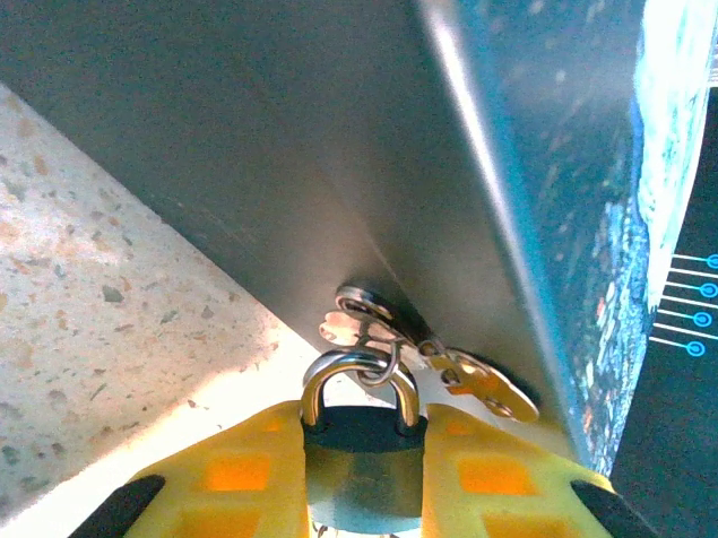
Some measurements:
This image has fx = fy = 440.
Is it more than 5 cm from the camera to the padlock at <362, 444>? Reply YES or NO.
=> YES.
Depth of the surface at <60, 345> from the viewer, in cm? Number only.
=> 7.7
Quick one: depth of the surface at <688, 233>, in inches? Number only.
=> 22.0
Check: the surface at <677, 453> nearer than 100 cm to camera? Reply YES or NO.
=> YES.
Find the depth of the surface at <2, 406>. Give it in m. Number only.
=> 0.072
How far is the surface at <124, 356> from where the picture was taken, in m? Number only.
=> 0.086
